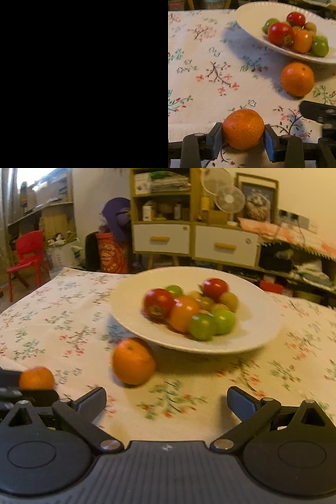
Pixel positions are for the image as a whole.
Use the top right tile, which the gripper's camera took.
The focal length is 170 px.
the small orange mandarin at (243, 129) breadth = 0.03 m
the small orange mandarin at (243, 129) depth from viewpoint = 0.13 m
